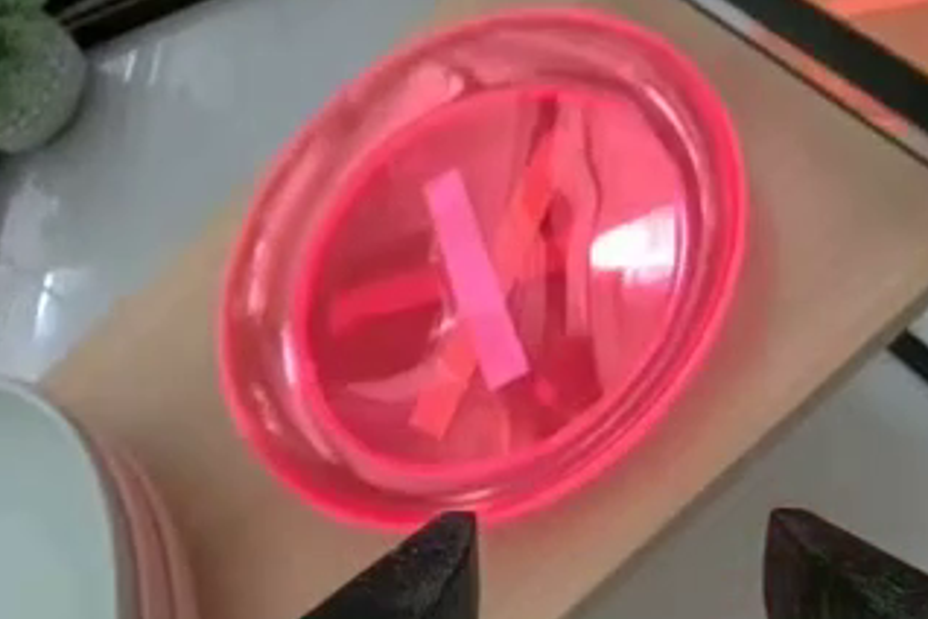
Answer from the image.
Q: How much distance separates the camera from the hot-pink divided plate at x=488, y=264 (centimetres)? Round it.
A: ~27 centimetres
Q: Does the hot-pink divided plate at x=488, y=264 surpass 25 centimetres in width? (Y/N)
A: N
